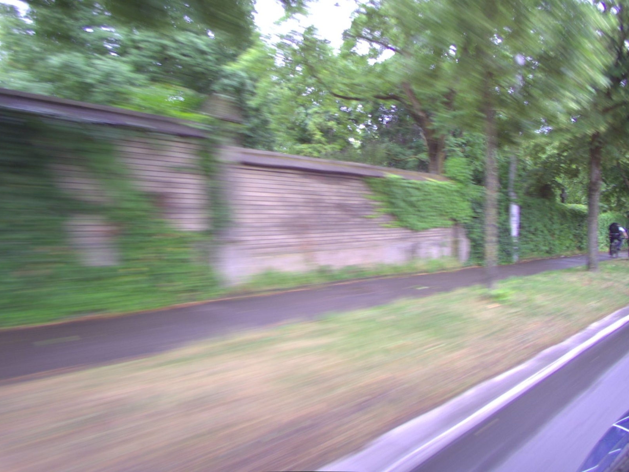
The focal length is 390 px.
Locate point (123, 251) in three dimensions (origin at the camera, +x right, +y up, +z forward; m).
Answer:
(-2.66, -0.20, 5.43)

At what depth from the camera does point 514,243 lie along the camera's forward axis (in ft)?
45.3

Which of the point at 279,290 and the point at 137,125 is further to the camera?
the point at 279,290

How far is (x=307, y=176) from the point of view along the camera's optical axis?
7.96 meters

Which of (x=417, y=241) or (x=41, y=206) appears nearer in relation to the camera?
(x=41, y=206)

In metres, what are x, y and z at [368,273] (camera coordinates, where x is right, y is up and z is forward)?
(1.23, -0.82, 8.80)

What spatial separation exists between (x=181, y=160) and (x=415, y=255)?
22.2 feet

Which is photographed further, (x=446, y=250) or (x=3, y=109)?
(x=446, y=250)

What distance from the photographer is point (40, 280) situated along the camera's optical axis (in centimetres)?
474

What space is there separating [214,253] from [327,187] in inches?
120

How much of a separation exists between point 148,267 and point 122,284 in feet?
1.38

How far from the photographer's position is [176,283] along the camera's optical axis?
5799mm

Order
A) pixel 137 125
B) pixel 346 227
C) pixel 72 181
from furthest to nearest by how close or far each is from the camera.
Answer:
pixel 346 227, pixel 137 125, pixel 72 181

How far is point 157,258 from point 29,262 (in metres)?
1.55

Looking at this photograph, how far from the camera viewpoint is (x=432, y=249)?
445 inches

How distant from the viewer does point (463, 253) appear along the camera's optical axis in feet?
39.6

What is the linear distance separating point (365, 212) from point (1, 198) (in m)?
6.79

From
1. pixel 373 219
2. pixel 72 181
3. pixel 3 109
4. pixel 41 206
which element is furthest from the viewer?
pixel 373 219

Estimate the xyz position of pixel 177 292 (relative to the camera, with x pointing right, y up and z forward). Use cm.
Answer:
(-203, -79, 577)

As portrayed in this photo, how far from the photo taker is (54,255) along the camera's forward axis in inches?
190

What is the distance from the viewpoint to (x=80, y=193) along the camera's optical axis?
5.21m

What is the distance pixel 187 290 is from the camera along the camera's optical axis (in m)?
5.98

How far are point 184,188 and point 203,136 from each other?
2.84 feet
